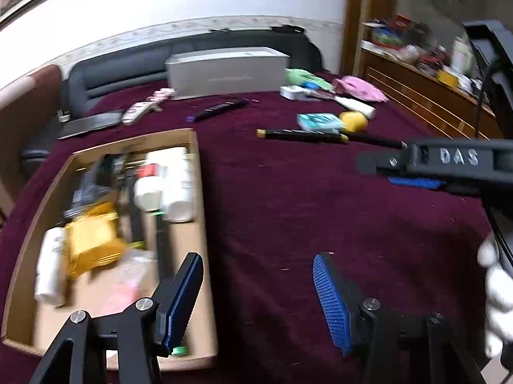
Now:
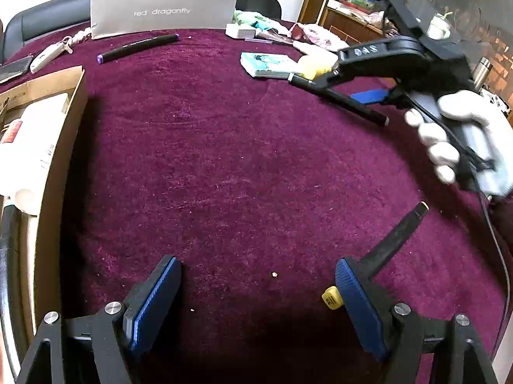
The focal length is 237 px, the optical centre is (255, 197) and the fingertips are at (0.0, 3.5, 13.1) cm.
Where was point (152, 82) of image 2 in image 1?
[239, 140]
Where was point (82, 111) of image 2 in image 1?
[199, 160]
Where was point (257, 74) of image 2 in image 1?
[312, 131]
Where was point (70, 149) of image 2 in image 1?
[201, 184]
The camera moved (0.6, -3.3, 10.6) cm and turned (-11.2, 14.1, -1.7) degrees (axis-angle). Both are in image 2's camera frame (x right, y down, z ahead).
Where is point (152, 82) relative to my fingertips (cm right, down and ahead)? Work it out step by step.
In image 1: (239, 140)
Lens distortion: too large to triangulate
Depth ≈ 22.1 cm
Right of the camera ≈ -11.4 cm
Down from the camera ≈ -12.7 cm
From the fingertips = (right, down, depth) - fingertips = (-11.4, -12.7, 22.1) - (0.0, 3.5, 13.1) = (-11.4, -16.2, 9.0) cm
Between the fingers? no
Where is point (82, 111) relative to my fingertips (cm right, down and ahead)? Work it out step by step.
In image 1: (199, 160)
Lens distortion: too large to triangulate
Depth ≈ 16.4 cm
Right of the camera ≈ -15.9 cm
Down from the camera ≈ -8.0 cm
From the fingertips = (right, down, depth) - fingertips = (-15.9, -8.0, 16.4) - (0.0, 3.5, 13.1) = (-15.9, -11.5, 3.3) cm
Between the fingers? no
